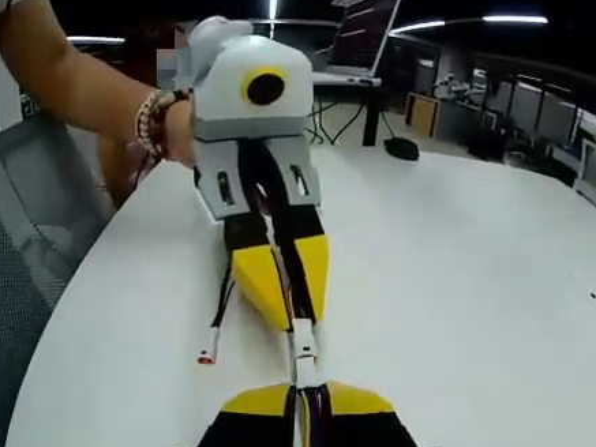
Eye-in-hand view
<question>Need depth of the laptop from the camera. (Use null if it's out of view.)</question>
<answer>The depth of the laptop is 22.5 in.</answer>
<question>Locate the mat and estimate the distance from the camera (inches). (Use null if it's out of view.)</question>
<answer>null</answer>
